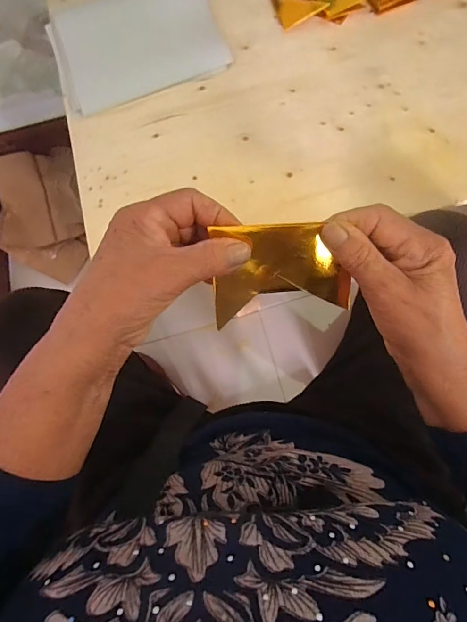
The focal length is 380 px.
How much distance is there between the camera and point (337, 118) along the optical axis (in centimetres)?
54.2

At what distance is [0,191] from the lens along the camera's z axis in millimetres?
1051

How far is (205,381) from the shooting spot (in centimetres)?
88.0

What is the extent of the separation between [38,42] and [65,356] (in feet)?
3.08

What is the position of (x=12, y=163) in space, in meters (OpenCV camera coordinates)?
(-0.599, -0.406, 1.060)

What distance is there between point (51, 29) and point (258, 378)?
768 mm

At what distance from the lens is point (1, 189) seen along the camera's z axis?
105.2 cm

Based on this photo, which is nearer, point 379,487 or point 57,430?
point 57,430

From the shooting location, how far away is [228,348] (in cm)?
87.1

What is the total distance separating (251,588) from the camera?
0.19 metres

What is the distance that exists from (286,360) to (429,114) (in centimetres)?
55.6

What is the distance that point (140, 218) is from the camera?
0.23 metres

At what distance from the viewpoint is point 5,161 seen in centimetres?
106.0

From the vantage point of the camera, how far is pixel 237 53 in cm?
60.3

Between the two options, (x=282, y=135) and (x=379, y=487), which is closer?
(x=379, y=487)

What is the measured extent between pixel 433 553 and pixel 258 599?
0.09 meters

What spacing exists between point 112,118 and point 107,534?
0.58 m

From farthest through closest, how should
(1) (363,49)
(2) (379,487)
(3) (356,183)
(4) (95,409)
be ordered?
(1) (363,49) → (3) (356,183) → (2) (379,487) → (4) (95,409)

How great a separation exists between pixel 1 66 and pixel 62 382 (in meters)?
0.96

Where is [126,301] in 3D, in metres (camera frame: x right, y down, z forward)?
(-0.059, -0.006, 0.214)

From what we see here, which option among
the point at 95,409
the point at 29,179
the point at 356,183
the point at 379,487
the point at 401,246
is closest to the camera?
the point at 401,246

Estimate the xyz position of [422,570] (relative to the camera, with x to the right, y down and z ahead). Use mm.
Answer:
(95, 129, 185)
